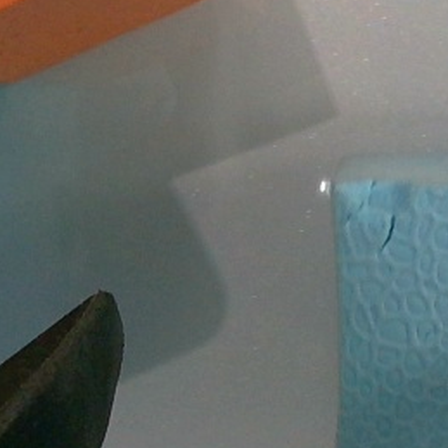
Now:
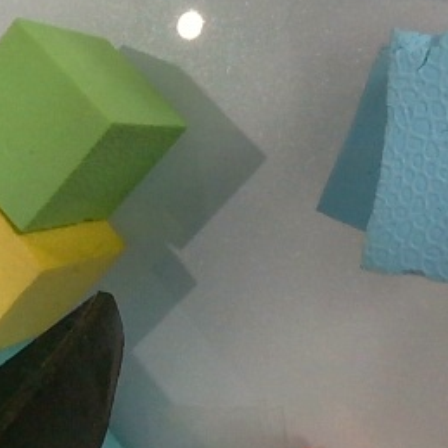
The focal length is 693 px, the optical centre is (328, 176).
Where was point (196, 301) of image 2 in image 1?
out of view
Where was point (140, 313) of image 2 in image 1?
out of view
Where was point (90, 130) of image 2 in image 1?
out of view
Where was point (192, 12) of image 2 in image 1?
out of view
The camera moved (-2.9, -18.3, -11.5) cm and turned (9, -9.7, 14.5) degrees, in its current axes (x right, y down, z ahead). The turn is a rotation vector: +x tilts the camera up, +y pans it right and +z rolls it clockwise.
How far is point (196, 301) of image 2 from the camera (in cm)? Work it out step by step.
Match in image 1: out of view, so can't triangulate
Depth: about 31.6 cm
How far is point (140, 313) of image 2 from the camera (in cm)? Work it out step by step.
Match in image 1: out of view, so can't triangulate
Depth: about 32.4 cm
